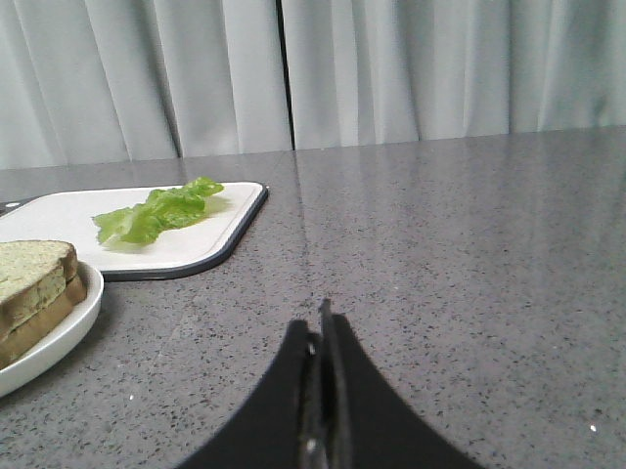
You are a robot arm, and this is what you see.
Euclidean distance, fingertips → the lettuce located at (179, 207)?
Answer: Approximately 40.3 cm.
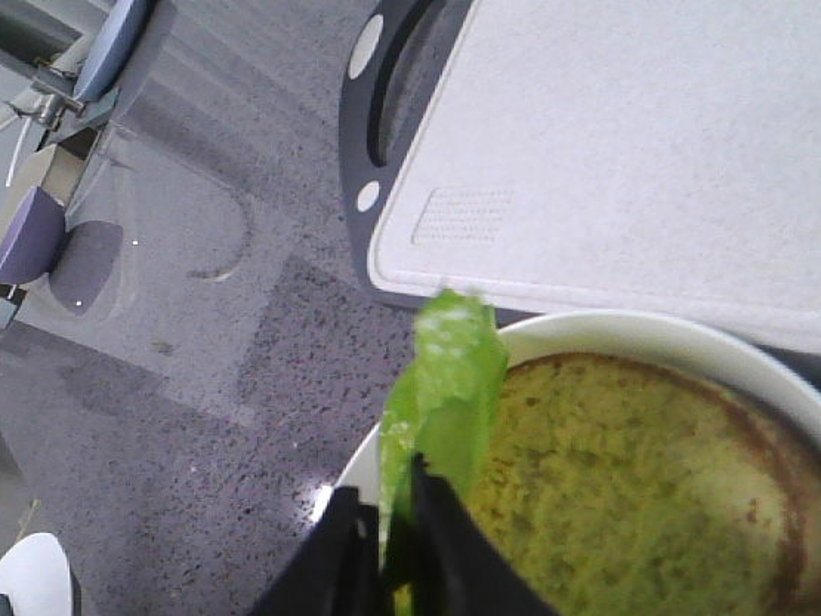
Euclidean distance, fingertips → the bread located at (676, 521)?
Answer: Approximately 6.4 cm.
